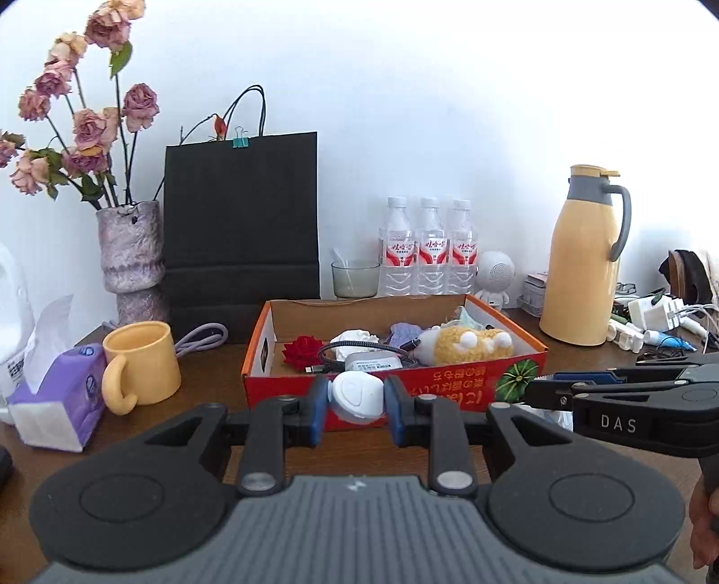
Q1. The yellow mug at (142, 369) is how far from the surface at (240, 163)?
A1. The 3D distance between the surface at (240, 163) and the yellow mug at (142, 369) comes to 32.1 cm.

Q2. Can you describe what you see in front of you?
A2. A black gripper holds a small white rounded object over a wooden table with an open box of odds and ends, a mug, a tissue pack, a vase of flowers, a black paper bag, three bottles and a large jug.

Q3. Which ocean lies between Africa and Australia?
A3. The Indian Ocean lies between Africa and Australia.

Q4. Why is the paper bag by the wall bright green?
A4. The paper bag is actually black, not bright green.

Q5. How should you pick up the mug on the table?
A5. By its handle, keeping it upright.

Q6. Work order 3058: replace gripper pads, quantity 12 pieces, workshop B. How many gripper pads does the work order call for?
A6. The work order calls for 12 gripper pads.

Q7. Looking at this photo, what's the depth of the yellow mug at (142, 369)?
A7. The camera's distance to the yellow mug at (142, 369) comes out to 32.3 cm.

